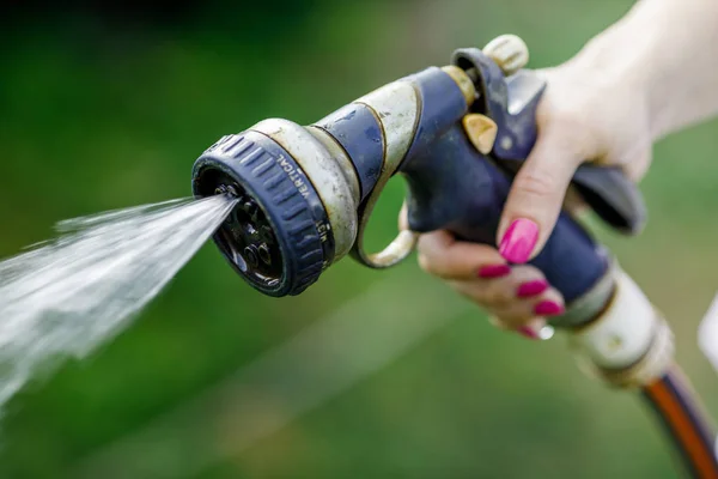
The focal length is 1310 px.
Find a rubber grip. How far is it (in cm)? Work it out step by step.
Pixel: (481, 205)
Opposite edges: (409, 159), (601, 277)
Size in pixels = √((601 - 409)² + (277 - 159)²) = 225 px
Actual size ≈ 8.2 cm
Distance = focal length · actual size / size in pixels = 1310 · 8.2 / 225 = 47.7 cm
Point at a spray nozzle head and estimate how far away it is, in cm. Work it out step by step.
Pixel: (266, 213)
Opposite edges: (226, 137), (304, 289)
Size in pixels = √((304 - 226)² + (289 - 137)²) = 171 px
Actual size ≈ 5.1 cm
Distance = focal length · actual size / size in pixels = 1310 · 5.1 / 171 = 39.1 cm
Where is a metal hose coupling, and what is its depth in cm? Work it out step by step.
Pixel: (624, 337)
Opposite edges: (614, 261), (633, 387)
Size in pixels = √((633 - 614)² + (387 - 261)²) = 127 px
Actual size ≈ 5.3 cm
Distance = focal length · actual size / size in pixels = 1310 · 5.3 / 127 = 54.7 cm
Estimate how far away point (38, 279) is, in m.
0.413
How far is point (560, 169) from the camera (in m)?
0.485
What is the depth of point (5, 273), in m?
0.422
